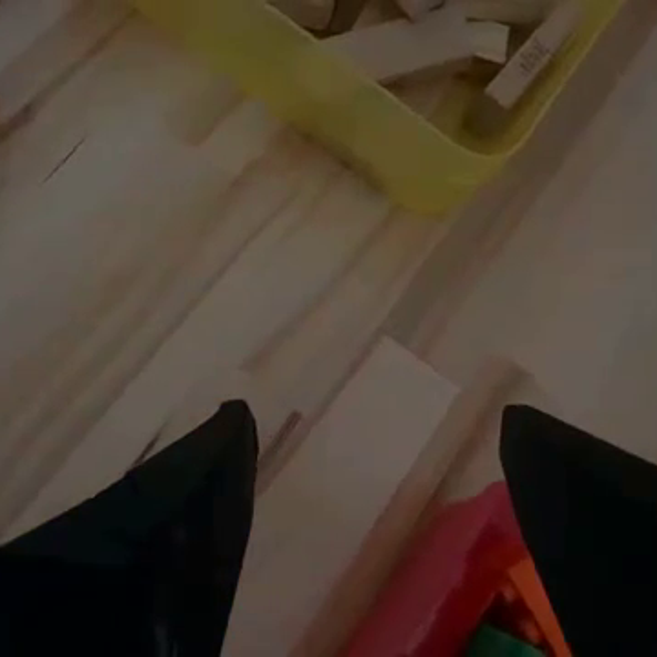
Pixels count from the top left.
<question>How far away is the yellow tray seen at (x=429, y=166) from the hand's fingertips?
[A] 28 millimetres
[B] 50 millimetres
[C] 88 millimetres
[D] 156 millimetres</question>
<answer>D</answer>
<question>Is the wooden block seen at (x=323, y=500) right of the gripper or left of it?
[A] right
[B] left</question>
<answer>B</answer>
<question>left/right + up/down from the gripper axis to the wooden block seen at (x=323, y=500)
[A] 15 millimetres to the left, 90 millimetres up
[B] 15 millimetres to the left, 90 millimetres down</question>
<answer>B</answer>
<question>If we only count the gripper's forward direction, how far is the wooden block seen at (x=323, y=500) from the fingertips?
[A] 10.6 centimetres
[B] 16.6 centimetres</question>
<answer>A</answer>
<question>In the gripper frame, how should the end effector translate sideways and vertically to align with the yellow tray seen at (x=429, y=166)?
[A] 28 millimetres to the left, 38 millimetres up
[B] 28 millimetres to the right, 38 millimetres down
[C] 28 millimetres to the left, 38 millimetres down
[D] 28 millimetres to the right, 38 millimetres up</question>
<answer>D</answer>
